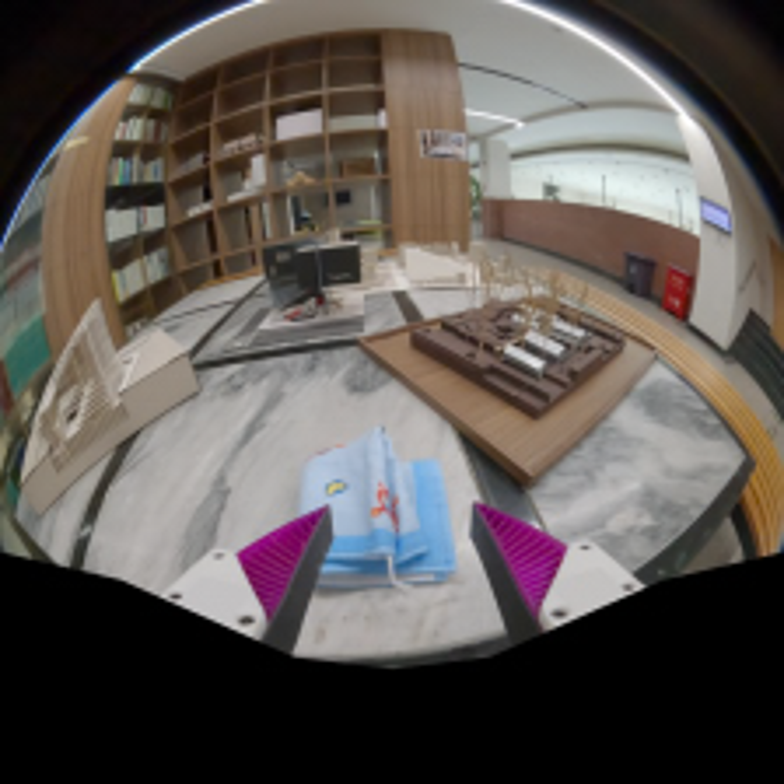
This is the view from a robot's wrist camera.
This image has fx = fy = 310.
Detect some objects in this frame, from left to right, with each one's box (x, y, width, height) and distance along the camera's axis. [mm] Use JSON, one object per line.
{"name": "blue folded cloth", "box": [301, 427, 143, 143], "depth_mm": 246}
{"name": "blue folded cloth", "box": [318, 458, 137, 130], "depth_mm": 301}
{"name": "wooden board", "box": [360, 318, 294, 168], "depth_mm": 352}
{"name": "brown architectural model", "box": [410, 259, 216, 157], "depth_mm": 496}

